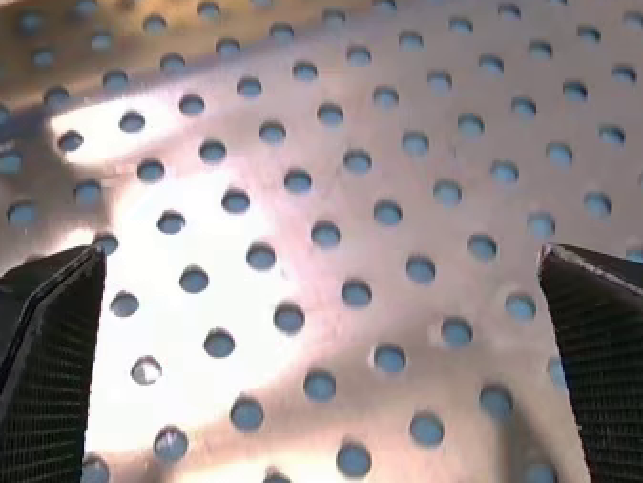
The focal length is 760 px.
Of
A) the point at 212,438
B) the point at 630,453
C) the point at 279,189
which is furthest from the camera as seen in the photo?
the point at 279,189

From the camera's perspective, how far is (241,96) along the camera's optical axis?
0.180m

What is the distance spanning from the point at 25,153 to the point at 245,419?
0.079 metres

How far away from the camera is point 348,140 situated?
178 mm

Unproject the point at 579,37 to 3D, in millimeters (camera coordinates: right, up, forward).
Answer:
(67, 54, 201)

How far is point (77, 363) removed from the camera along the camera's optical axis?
0.284 feet

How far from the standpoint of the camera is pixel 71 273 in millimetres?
88

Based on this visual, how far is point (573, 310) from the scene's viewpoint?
0.325 ft

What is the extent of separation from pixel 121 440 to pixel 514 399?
75 mm

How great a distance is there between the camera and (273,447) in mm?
141

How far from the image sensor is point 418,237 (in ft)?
0.548

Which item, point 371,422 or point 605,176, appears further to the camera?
point 605,176

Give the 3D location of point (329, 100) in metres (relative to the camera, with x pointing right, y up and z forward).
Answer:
(0.002, 0.034, 0.183)

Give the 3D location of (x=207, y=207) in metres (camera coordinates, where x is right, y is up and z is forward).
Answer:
(-0.025, 0.008, 0.165)

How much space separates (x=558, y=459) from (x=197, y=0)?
13.7 cm

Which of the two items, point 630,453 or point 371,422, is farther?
point 371,422

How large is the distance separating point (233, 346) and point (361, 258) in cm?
3.3

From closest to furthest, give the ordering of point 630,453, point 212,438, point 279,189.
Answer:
point 630,453 → point 212,438 → point 279,189

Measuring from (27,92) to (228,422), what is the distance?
0.093 metres

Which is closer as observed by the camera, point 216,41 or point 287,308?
point 287,308

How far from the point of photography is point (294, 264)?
161 mm

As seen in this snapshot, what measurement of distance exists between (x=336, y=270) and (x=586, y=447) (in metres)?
0.072

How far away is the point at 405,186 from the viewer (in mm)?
173
